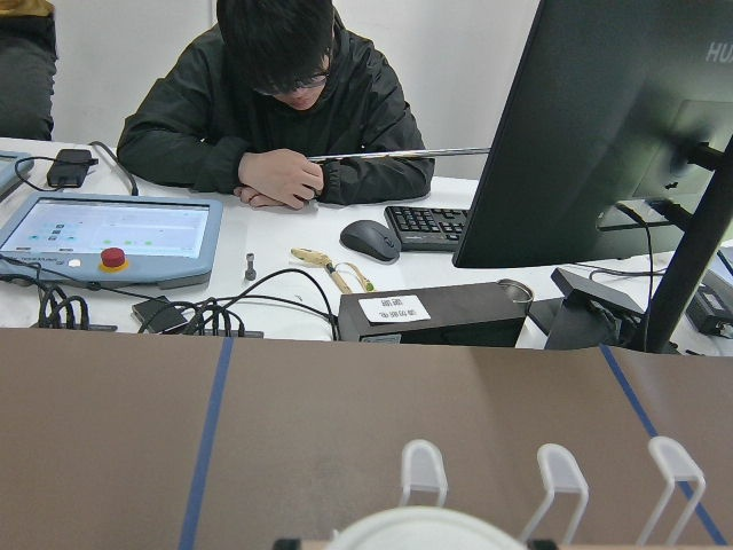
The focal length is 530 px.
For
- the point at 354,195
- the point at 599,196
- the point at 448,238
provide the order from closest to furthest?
the point at 599,196 < the point at 448,238 < the point at 354,195

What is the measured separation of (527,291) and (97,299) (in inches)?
23.06

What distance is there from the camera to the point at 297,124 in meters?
1.085

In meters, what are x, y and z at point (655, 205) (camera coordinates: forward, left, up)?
(0.661, -0.360, 0.085)

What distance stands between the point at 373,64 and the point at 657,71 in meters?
0.656

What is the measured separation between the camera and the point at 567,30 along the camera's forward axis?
0.472m

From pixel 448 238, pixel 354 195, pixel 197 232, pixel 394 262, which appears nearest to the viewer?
pixel 197 232

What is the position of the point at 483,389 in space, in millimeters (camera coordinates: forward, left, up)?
(511, -112, -112)

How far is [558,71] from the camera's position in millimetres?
494

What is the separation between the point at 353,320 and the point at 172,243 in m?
0.323

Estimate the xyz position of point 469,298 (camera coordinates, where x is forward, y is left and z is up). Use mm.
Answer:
(698, -133, -33)

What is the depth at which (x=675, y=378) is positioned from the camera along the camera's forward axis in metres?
0.559

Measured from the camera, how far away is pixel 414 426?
1.510 ft

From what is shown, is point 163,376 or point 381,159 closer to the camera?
point 163,376

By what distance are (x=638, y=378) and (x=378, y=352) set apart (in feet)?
0.896

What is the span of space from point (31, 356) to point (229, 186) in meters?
0.534

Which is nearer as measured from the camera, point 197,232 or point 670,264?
point 670,264

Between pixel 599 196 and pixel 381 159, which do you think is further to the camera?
pixel 381 159

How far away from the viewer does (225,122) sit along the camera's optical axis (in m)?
1.051

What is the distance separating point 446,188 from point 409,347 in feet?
2.198

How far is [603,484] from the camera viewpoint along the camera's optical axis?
437mm

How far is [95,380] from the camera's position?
45.4cm

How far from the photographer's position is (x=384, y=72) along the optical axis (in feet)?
3.590
